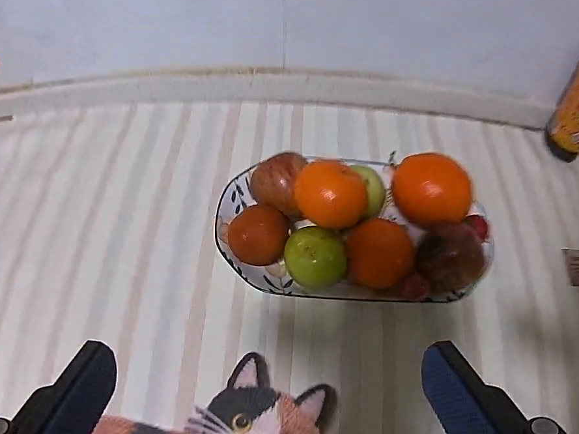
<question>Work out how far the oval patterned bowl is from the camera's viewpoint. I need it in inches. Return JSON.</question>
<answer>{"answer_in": 14.2}</answer>
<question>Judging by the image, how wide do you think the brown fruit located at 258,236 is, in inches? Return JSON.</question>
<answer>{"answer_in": 2.0}</answer>
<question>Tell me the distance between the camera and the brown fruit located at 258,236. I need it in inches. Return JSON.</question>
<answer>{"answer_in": 13.2}</answer>
